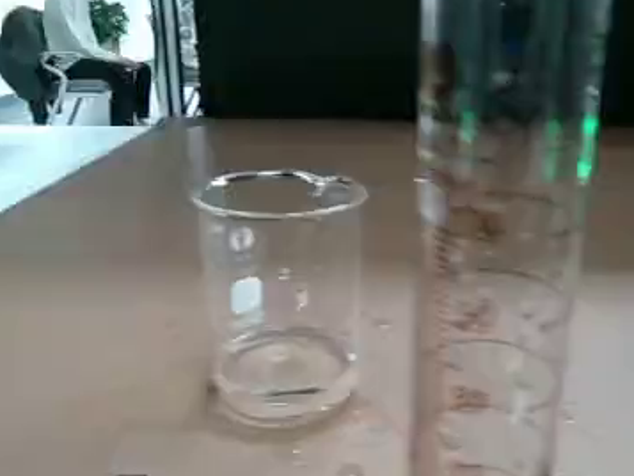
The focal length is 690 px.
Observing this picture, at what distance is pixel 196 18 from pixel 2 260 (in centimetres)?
78.3

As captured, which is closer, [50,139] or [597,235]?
[597,235]

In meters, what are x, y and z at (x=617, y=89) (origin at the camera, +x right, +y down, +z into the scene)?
(0.574, -0.285, 1.270)

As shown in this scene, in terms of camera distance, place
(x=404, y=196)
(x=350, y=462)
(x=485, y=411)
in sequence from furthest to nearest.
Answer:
(x=404, y=196) > (x=350, y=462) > (x=485, y=411)

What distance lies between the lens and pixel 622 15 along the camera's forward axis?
4.025 feet

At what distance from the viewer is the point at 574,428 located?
35.8cm

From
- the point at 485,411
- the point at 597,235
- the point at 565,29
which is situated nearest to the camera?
the point at 565,29

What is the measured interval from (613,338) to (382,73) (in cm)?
91.7

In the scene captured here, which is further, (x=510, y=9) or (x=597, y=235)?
(x=597, y=235)

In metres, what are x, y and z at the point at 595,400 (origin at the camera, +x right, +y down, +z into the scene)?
(0.163, 0.095, 0.384)

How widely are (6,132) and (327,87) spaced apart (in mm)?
563

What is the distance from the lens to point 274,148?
1.097m

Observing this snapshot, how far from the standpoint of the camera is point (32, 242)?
26.93 inches

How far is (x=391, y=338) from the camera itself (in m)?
0.467

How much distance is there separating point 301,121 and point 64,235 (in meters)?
0.705

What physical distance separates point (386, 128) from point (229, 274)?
91.9 centimetres

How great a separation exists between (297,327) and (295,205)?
0.233ft

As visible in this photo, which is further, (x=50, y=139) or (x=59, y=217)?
(x=50, y=139)

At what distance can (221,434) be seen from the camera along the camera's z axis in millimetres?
370

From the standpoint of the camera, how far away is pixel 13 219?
0.755 m

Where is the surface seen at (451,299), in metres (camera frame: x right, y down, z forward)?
(0.025, 0.011, 0.124)

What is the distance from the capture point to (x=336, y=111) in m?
1.322

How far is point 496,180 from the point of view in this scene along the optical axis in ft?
0.377
